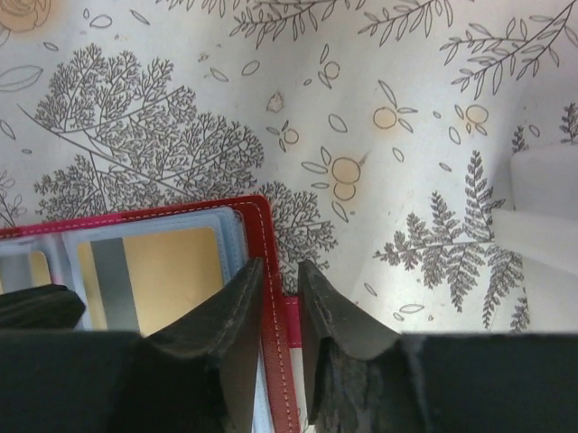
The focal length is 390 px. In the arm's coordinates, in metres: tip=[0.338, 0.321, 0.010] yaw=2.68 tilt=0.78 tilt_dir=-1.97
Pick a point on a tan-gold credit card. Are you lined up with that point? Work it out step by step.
Tan-gold credit card: at (152, 274)
Where the gripper would land if lowered straight down: (280, 265)
Offset right in the picture ≈ -0.049 m
Offset up in the picture ≈ -0.002 m
Picture right, in the arm's axes = (cos(yaw), sin(yaw)) = (cos(2.68), sin(2.68)) = (-0.895, 0.445)
Picture up, in the arm's axes = (-sin(yaw), cos(yaw)) = (-0.445, -0.895)
Move = offset right × picture right + offset up × picture up = -0.049 × (-0.895, 0.445) + (-0.002) × (-0.445, -0.895) = (0.045, -0.020) m
Target = tip + move = (0.338, 0.321) + (0.045, -0.020) = (0.383, 0.301) m
Distance to move = √(0.045² + (-0.020)²) = 0.049 m
Lined up (within 0.02 m)? 0.049 ≥ 0.02, so no
